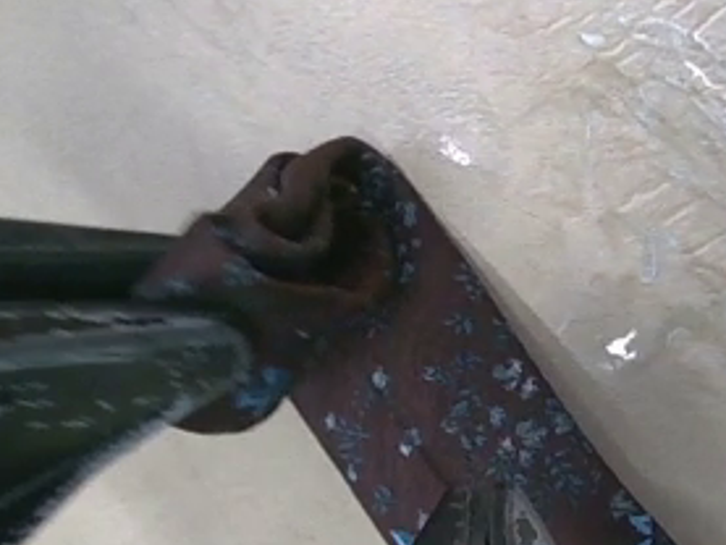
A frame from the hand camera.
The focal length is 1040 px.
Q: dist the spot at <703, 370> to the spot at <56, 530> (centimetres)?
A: 17.3 centimetres.
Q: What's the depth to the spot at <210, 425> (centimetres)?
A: 17.1 centimetres.
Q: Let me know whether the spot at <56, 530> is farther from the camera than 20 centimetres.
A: Yes.
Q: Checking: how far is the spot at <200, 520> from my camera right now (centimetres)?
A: 24.0 centimetres.
